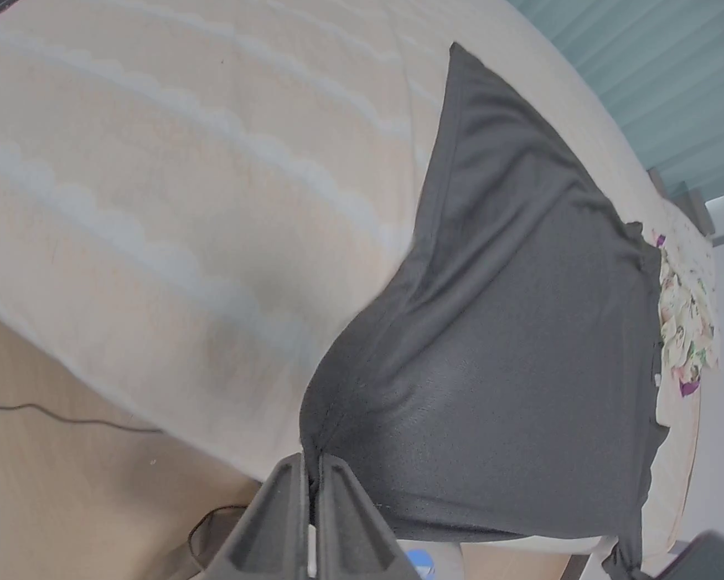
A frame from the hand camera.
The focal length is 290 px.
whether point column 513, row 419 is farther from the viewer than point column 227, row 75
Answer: yes
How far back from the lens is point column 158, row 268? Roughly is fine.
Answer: 10 cm
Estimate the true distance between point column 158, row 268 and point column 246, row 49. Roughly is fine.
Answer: 16 cm
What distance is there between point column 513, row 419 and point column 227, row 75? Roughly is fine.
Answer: 30 cm
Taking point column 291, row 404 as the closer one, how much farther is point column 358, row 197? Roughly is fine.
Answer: 4 cm
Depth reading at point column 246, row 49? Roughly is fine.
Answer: 15 cm
